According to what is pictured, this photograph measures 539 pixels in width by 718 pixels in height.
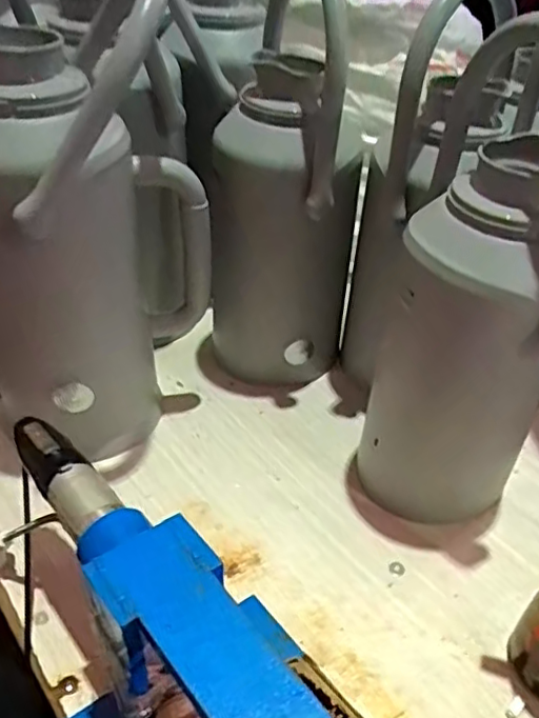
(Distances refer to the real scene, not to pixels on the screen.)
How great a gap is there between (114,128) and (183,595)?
0.349m

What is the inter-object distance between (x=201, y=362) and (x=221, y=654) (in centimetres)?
49.5

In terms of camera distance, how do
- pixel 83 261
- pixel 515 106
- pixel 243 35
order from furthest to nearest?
pixel 243 35 > pixel 515 106 > pixel 83 261

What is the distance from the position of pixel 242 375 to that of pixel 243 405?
0.077 meters

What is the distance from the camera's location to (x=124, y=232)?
592mm

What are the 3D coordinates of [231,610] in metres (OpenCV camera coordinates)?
(-0.024, 0.157, 0.385)

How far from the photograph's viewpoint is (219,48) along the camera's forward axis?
72.5 cm

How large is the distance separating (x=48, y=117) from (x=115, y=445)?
1.089ft

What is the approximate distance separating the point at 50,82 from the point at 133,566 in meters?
0.361

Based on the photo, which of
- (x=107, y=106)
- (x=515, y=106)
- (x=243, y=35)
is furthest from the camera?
(x=243, y=35)

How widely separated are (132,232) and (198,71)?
0.767 feet

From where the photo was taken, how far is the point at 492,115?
584 mm

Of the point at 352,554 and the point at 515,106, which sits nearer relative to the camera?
the point at 352,554

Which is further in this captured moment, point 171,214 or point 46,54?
point 171,214

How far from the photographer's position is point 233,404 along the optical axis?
2.454ft

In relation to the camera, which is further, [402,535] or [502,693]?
[402,535]

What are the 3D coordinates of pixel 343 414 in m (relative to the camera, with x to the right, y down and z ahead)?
(0.089, 0.067, 0.744)

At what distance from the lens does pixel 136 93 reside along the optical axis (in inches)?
23.07

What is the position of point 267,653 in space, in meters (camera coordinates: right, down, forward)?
(-0.001, 0.184, 0.381)

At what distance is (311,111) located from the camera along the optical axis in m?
0.589

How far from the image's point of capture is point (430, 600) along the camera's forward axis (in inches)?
21.91

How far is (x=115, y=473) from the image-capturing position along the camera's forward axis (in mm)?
667

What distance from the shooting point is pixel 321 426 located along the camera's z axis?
72.8 cm
